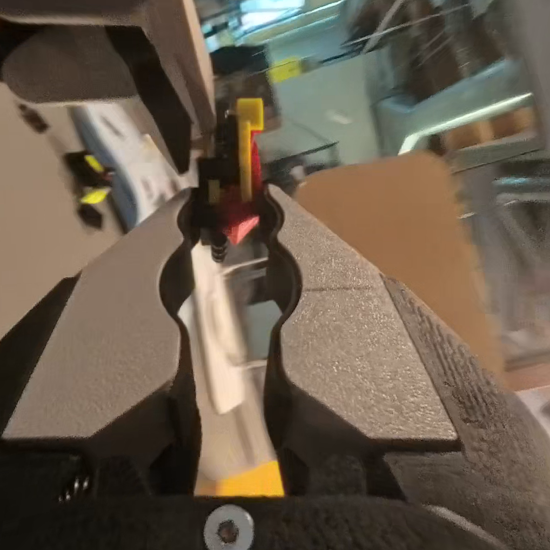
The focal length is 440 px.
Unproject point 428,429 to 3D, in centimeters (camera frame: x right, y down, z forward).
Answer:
(2.2, 2.2, 7.1)

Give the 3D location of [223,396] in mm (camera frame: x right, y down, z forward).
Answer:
(-72, 149, 567)

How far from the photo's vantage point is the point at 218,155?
5.19 inches

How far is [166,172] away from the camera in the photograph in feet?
1.74

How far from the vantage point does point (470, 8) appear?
3829mm

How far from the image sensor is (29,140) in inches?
9.76

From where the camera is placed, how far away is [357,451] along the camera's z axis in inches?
2.68

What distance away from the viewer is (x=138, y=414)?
0.07 meters

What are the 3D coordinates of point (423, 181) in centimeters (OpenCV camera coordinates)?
(20.4, -13.8, 63.4)

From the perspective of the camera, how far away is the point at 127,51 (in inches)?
6.34

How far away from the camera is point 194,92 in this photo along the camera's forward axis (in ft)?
0.42

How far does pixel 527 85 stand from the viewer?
276.0 centimetres
